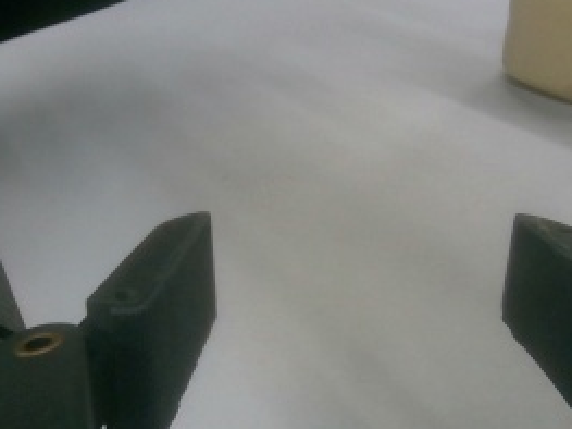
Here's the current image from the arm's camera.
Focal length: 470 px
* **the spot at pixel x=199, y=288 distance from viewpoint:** 93 mm
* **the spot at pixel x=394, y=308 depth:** 189 mm
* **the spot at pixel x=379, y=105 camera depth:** 291 mm
